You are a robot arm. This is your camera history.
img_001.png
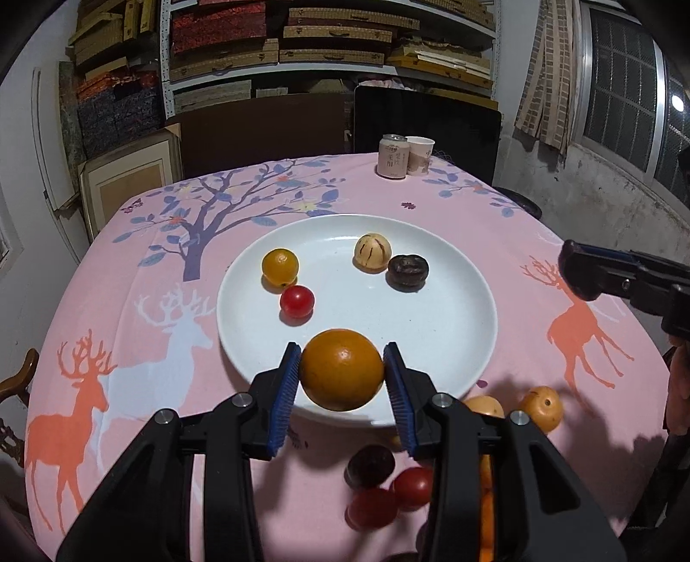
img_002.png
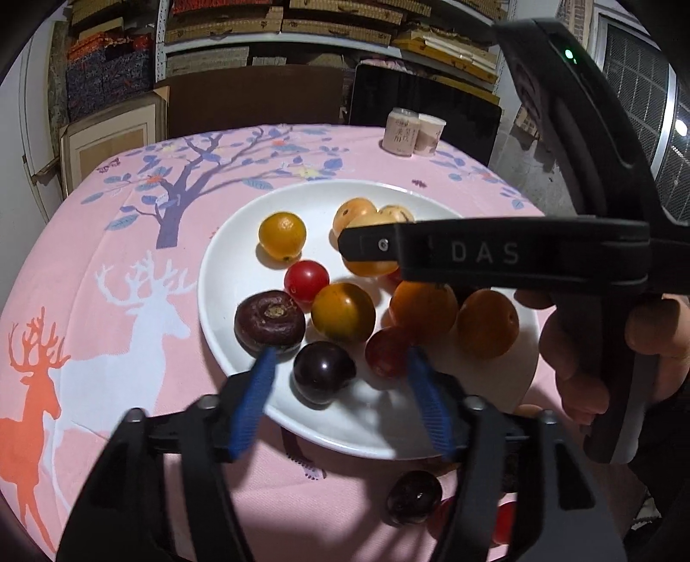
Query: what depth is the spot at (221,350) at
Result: 118 mm
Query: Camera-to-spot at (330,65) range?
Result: 991 mm
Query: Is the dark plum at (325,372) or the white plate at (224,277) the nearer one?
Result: The dark plum
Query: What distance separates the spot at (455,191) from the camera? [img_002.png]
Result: 392 mm
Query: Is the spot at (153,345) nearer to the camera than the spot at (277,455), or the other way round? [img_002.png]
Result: The spot at (277,455)
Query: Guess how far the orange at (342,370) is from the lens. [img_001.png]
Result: 101 mm
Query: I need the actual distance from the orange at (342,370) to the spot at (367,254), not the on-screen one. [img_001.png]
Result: 190 mm
